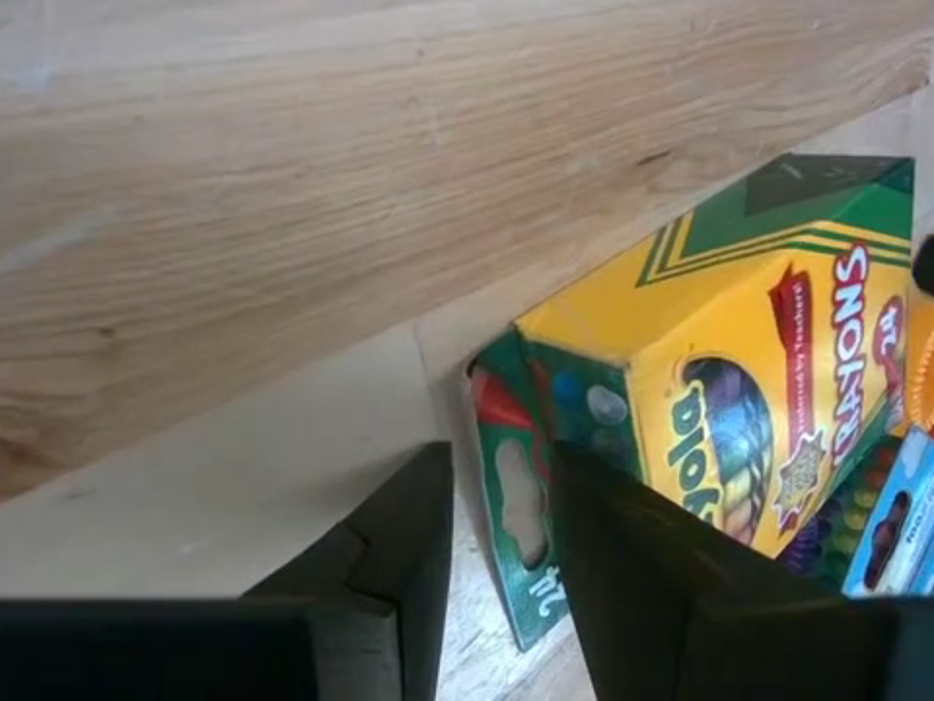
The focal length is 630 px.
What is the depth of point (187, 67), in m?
0.073
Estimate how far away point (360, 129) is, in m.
0.088
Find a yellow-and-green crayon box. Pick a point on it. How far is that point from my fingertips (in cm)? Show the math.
Where the fingertips would meet: at (506, 467), depth ≈ 11.0 cm
Yellow-and-green crayon box: at (713, 351), depth ≈ 10.6 cm
Forward = object depth - fingertip depth = 10.6 - 11.0 = -0.4 cm
Right of the fingertips ≈ 3.5 cm
Down from the fingertips ≈ -2.0 cm
Distance = √(forward² + right² + down²) = √((-0.4)² + 3.5² + (-2.0)²) = 4.1 cm
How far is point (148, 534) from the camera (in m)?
0.082
